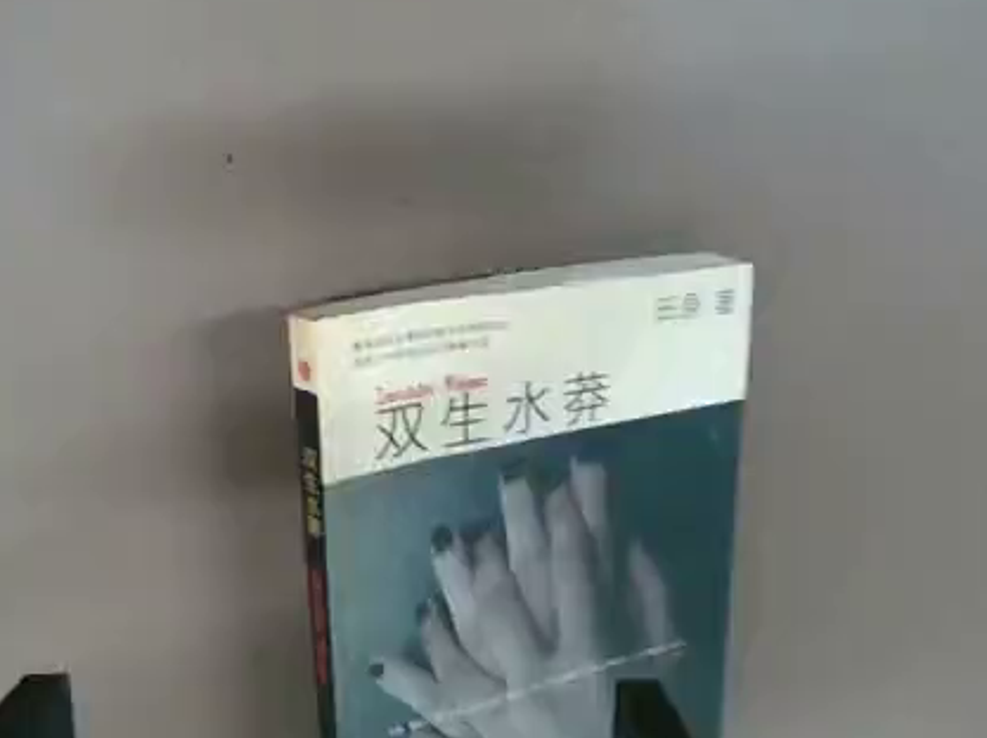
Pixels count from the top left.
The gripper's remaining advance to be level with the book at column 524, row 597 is 0.160m.
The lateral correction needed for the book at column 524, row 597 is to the right.
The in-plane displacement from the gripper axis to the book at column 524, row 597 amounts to 0.050m to the right and 0.040m down.
